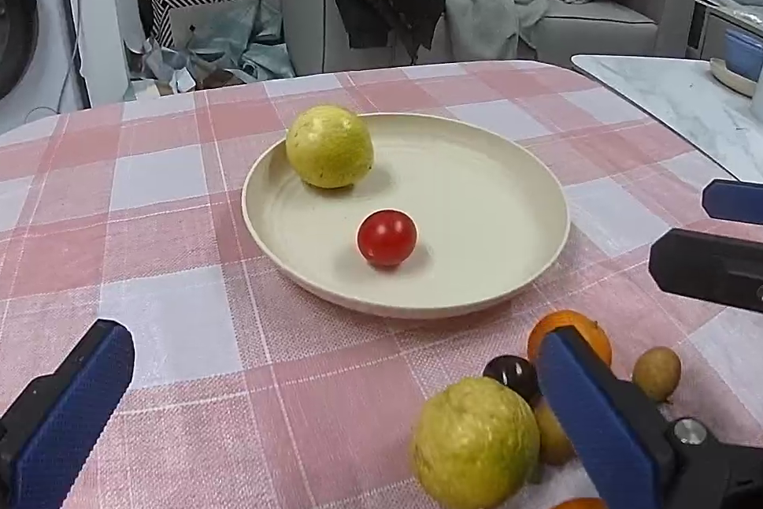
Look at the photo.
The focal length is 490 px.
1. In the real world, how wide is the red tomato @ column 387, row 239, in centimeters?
3.2 centimeters
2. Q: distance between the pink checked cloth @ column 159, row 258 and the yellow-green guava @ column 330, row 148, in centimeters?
12.1 centimeters
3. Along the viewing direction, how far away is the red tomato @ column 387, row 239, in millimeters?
249 millimeters
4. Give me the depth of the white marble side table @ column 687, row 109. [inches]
27.5 inches
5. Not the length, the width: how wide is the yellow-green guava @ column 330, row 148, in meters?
0.056 meters
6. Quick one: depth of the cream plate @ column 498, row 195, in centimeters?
31.8 centimeters
